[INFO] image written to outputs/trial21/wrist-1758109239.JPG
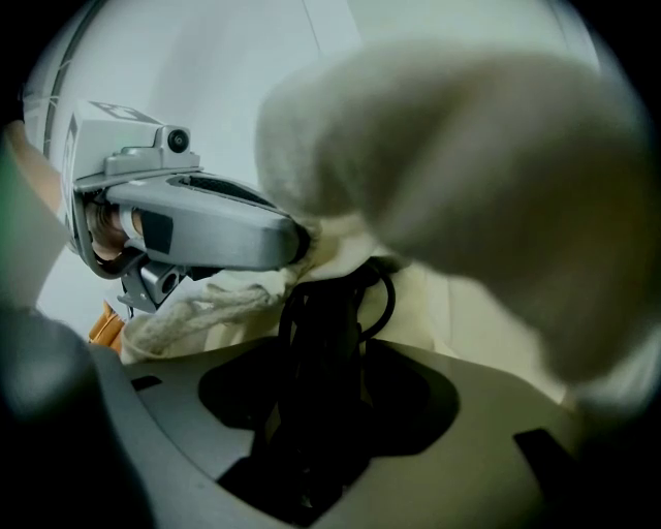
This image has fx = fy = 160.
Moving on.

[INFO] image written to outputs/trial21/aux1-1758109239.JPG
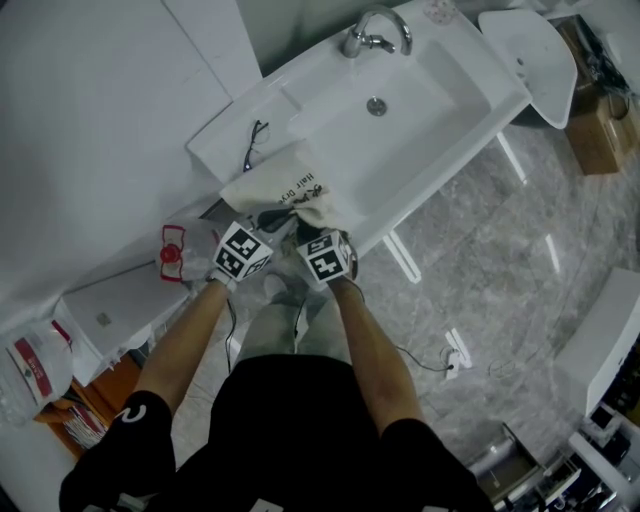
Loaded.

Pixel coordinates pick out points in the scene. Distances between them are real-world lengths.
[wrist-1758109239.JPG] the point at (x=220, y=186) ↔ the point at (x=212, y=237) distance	0.066 m.
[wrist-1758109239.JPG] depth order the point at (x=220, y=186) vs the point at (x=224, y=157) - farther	The point at (x=224, y=157).
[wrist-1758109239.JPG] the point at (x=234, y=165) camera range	0.335 m.
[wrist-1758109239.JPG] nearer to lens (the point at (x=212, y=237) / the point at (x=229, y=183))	The point at (x=212, y=237).
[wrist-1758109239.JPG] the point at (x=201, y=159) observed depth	0.316 m.
